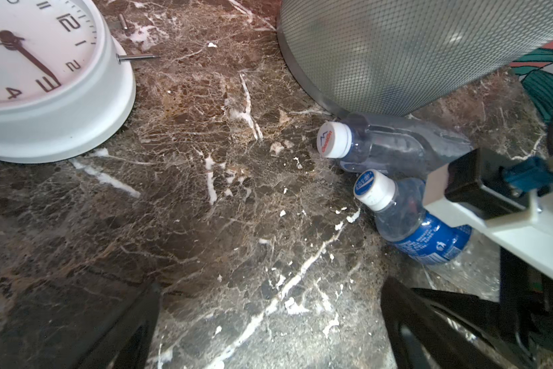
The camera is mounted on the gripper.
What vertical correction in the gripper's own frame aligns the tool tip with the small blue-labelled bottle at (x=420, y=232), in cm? The gripper's vertical error to the small blue-labelled bottle at (x=420, y=232), expressed in its own frame, is 4.4 centimetres down.
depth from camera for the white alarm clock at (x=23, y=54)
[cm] Approximately 13.3 centimetres.
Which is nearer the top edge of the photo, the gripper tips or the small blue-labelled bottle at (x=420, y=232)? The small blue-labelled bottle at (x=420, y=232) is nearer the top of the photo than the gripper tips.
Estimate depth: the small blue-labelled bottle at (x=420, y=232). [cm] About 18.5 centimetres.
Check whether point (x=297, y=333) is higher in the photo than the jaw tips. No.
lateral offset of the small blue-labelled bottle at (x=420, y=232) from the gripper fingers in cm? I'd say 12.6 centimetres to the right.
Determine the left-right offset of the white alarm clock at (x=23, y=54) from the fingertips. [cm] 14.4 centimetres to the left to line up with the white alarm clock at (x=23, y=54).
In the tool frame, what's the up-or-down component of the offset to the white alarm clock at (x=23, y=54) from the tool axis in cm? Moving 8.1 centimetres up aligns it.
